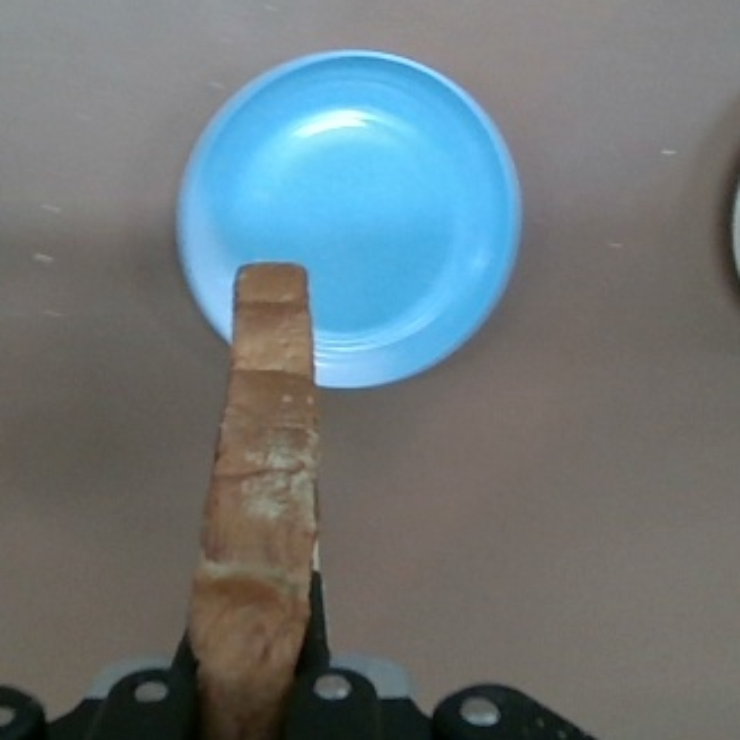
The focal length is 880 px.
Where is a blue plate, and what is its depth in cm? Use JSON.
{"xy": [357, 168], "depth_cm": 51.8}
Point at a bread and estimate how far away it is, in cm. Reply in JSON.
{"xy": [260, 511], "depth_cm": 14.0}
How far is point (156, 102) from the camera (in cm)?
50.0
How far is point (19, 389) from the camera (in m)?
0.526
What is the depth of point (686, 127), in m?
0.553
